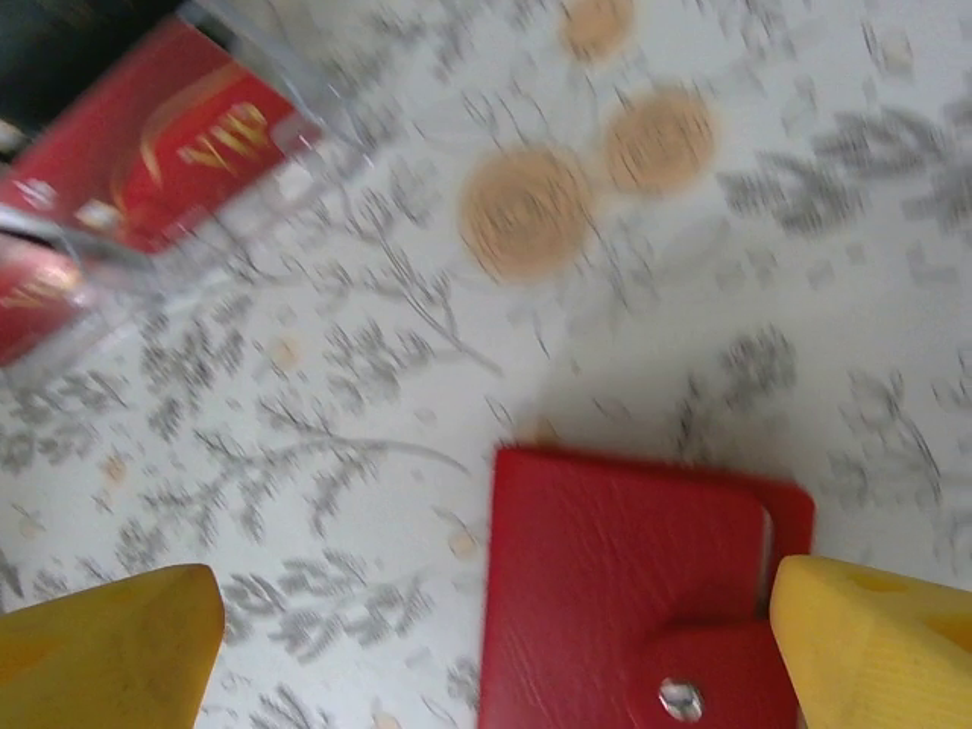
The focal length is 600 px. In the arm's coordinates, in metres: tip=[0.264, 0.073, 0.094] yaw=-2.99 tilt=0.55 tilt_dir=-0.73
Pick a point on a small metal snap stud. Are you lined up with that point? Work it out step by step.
Small metal snap stud: pixel (679, 697)
Where the gripper would land: (586, 494)
Gap right in the picture: about 0.023 m
Gap up in the picture: about -0.048 m
Picture right, in the arm's axes = (cos(yaw), sin(yaw)) = (cos(-2.99), sin(-2.99)) = (-0.989, -0.151)
Picture up, in the arm's axes = (-sin(yaw), cos(yaw)) = (0.151, -0.989)
Move = gap right * picture right + gap up * picture up = 0.023 * (-0.989, -0.151) + (-0.048) * (0.151, -0.989) = (-0.030, 0.044) m
Goal = tip + move = (0.264, 0.073) + (-0.030, 0.044) = (0.234, 0.117) m
Distance to move = sqrt((-0.030)^2 + 0.044^2) = 0.053 m
Lined up (within 0.02 m)? 0.053 >= 0.02, so no
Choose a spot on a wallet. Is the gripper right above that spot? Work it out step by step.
Wallet: pixel (632, 570)
Where the gripper would land: (586, 494)
Gap right in the picture: about 0.011 m
Gap up in the picture: about -0.019 m
Picture right, in the arm's axes = (cos(yaw), sin(yaw)) = (cos(-2.99), sin(-2.99)) = (-0.989, -0.151)
Picture up, in the arm's axes = (-sin(yaw), cos(yaw)) = (0.151, -0.989)
Move = gap right * picture right + gap up * picture up = 0.011 * (-0.989, -0.151) + (-0.019) * (0.151, -0.989) = (-0.014, 0.017) m
Goal = tip + move = (0.264, 0.073) + (-0.014, 0.017) = (0.250, 0.090) m
Distance to move = sqrt((-0.014)^2 + 0.017^2) = 0.022 m
Lined up (within 0.02 m)? 0.022 >= 0.02, so no
